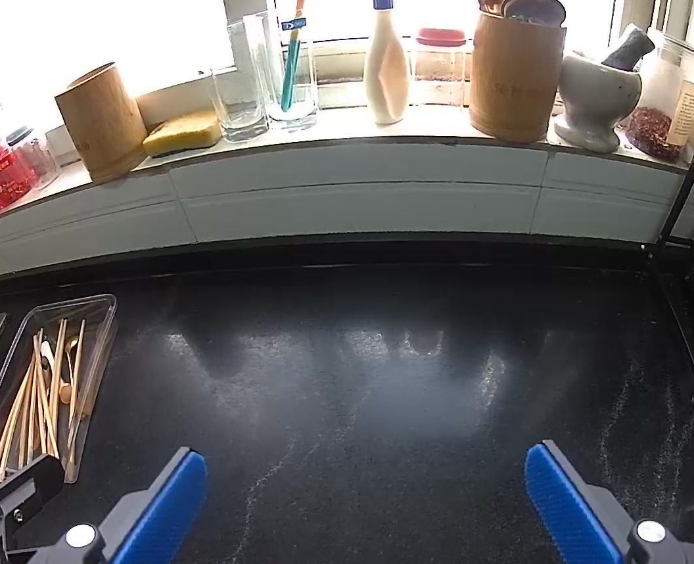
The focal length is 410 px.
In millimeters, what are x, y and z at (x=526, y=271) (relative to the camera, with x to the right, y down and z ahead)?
(236, -19, 495)

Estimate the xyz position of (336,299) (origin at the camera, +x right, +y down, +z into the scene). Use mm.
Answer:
(-13, 21, 491)

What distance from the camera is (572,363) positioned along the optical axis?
15.50 inches

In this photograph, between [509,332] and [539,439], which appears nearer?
[539,439]

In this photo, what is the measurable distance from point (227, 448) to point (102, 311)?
0.28 metres

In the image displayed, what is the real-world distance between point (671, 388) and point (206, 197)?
617 millimetres

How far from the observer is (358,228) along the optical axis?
0.51 meters

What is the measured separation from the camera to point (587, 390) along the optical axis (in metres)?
0.37

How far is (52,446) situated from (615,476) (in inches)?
24.85

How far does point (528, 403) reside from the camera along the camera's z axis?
14.49 inches

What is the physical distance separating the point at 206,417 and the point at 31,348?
35.0 centimetres

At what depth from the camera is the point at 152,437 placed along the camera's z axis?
38.3 cm

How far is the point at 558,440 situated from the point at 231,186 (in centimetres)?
46.2

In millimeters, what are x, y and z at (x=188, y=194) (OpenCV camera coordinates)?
(-200, -115, 479)

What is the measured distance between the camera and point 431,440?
0.36 metres

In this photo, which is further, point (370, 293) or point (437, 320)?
point (370, 293)

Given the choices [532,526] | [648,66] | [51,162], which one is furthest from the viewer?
[51,162]

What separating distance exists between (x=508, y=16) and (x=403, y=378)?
0.38m

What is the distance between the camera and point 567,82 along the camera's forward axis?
0.34 metres

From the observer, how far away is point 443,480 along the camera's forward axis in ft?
1.07

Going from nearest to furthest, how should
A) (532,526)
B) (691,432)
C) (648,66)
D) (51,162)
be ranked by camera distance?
1. (532,526)
2. (691,432)
3. (648,66)
4. (51,162)

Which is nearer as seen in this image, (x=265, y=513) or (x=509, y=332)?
(x=265, y=513)

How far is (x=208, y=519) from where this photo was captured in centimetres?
31.8
